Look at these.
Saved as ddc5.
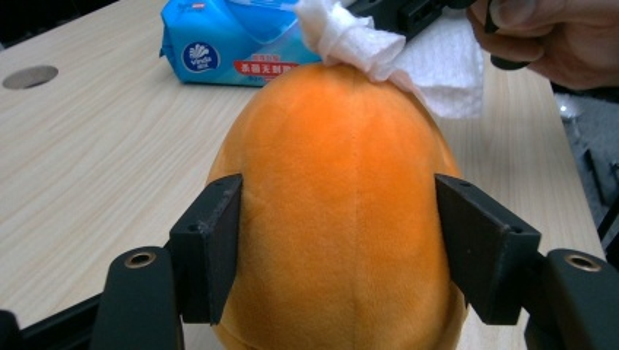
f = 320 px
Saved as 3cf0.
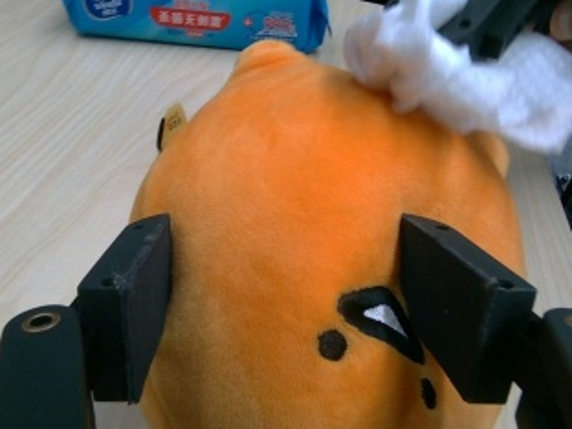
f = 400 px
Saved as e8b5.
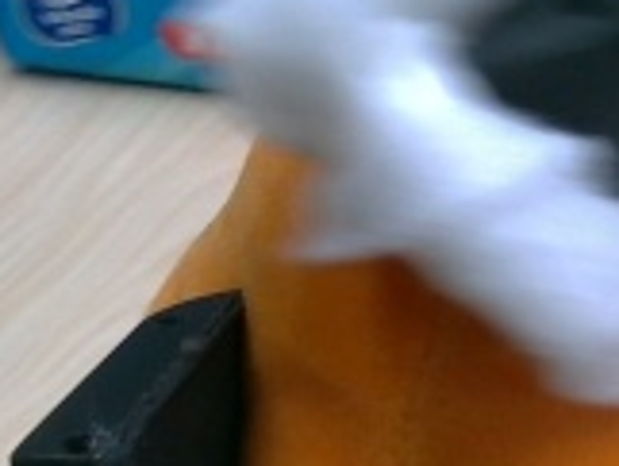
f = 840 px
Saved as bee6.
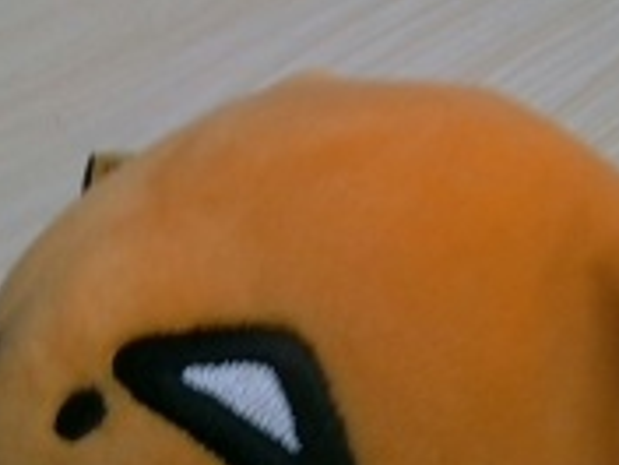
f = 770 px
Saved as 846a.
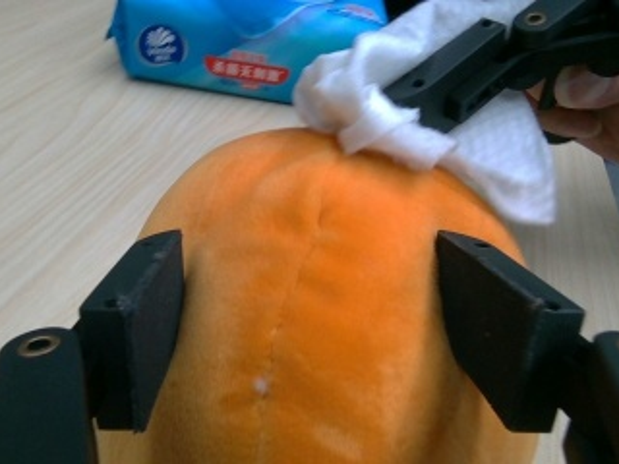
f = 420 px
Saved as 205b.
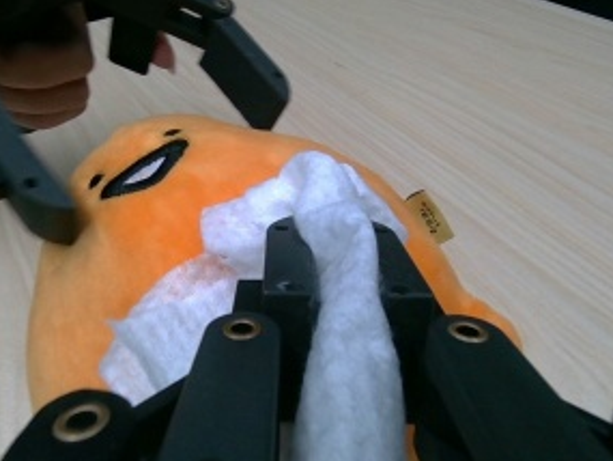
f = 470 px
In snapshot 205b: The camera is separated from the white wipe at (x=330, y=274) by 85mm.
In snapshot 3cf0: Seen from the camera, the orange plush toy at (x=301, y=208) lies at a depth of 88mm.
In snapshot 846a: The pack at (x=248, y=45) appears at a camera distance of 287mm.
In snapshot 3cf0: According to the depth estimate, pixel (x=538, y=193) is 261mm from the camera.
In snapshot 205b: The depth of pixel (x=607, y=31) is 425mm.
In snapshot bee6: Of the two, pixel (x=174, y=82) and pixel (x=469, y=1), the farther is pixel (x=469, y=1).
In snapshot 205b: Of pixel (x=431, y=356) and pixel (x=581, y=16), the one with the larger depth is pixel (x=581, y=16).
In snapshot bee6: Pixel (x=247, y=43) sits 286mm from the camera.
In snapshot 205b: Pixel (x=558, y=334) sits 203mm from the camera.
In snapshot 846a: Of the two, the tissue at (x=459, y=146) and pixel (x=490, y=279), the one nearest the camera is pixel (x=490, y=279).
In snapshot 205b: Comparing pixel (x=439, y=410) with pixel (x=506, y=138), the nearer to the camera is pixel (x=439, y=410).
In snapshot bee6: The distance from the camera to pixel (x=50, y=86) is 263mm.
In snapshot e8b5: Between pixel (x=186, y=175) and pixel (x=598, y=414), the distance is 239mm.
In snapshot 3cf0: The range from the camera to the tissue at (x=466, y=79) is 102mm.
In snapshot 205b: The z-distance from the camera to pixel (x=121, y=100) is 344mm.
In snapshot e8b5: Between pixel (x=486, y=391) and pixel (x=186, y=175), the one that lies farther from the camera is pixel (x=186, y=175).
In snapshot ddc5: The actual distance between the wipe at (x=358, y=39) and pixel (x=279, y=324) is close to 86mm.
